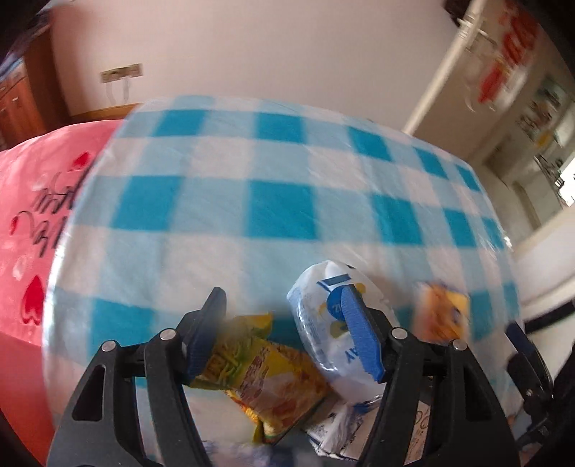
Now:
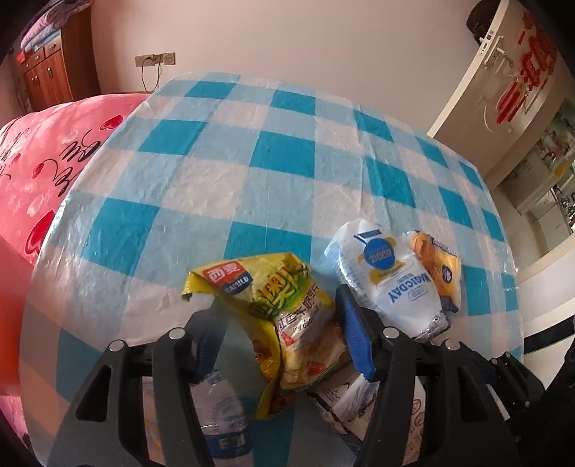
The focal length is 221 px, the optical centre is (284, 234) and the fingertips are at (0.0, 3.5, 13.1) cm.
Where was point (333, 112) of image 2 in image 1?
[325, 136]
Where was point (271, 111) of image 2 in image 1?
[257, 147]
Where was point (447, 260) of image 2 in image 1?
[456, 301]
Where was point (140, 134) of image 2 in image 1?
[110, 202]
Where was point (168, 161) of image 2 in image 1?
[148, 242]
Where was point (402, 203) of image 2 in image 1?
[411, 245]
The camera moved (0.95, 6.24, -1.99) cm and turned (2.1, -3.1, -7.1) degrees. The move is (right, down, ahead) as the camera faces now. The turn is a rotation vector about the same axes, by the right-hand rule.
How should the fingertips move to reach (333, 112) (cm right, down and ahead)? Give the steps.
In image 1: (325, 136)
Lens distortion: too large to triangulate
Estimated depth: about 25.2 cm
Right of the camera: about 6.4 cm
Down from the camera: about -15.9 cm
From the fingertips = (right, down, depth) - fingertips = (6.4, -15.9, 25.2) - (0.0, 3.5, 13.1) = (6.4, -19.4, 12.1) cm
Is that point where the fingertips would close? no
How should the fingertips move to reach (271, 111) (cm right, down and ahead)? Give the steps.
In image 1: (257, 147)
Lens distortion: too large to triangulate
Estimated depth: about 22.5 cm
Right of the camera: about -1.4 cm
Down from the camera: about -14.1 cm
From the fingertips = (right, down, depth) - fingertips = (-1.4, -14.1, 22.5) - (0.0, 3.5, 13.1) = (-1.4, -17.6, 9.4) cm
Is that point where the fingertips would close? no
